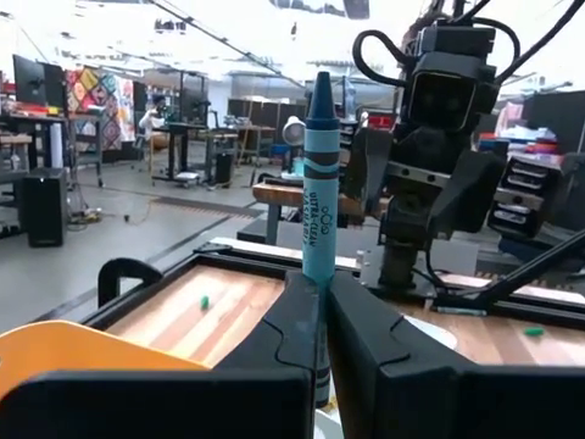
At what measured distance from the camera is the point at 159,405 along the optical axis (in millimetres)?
34

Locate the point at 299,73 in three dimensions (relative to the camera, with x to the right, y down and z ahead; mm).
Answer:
(90, -2022, 5497)

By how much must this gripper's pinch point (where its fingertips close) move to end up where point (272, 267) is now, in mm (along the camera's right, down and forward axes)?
(-45, 69, 617)

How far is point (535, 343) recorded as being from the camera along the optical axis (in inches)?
22.50

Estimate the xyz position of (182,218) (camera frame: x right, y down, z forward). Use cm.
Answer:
(-119.9, -0.6, 426.4)

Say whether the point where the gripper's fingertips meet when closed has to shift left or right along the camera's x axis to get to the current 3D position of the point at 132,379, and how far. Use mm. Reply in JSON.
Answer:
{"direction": "left", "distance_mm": 22}

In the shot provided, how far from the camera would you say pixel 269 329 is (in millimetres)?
70

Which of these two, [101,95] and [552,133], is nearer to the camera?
[552,133]

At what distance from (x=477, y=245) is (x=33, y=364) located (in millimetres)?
1630

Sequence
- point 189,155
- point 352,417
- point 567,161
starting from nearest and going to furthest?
1. point 352,417
2. point 567,161
3. point 189,155

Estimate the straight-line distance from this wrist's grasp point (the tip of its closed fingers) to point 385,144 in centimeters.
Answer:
21.1

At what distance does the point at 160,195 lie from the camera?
5.176 m

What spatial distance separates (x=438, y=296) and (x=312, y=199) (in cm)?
62.2

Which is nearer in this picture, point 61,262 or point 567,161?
point 567,161

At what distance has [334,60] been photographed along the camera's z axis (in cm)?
542.2

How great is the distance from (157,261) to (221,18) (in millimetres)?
3752

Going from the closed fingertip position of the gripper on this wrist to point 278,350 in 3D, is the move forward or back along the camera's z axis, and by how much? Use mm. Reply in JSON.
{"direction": "back", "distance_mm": 47}

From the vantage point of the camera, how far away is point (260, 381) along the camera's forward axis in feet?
0.112

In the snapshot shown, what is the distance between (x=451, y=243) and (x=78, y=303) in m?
2.054

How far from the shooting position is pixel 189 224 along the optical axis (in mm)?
4080

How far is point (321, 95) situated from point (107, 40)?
20.720 ft

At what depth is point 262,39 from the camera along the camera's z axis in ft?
17.556

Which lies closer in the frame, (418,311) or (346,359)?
(346,359)

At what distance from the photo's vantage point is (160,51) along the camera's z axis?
5430mm

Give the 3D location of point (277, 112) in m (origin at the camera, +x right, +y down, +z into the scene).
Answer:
(-0.222, -1.528, 5.673)

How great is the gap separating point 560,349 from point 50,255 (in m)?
3.275

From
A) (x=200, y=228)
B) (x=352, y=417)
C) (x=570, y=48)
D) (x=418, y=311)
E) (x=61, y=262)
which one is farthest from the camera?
(x=570, y=48)
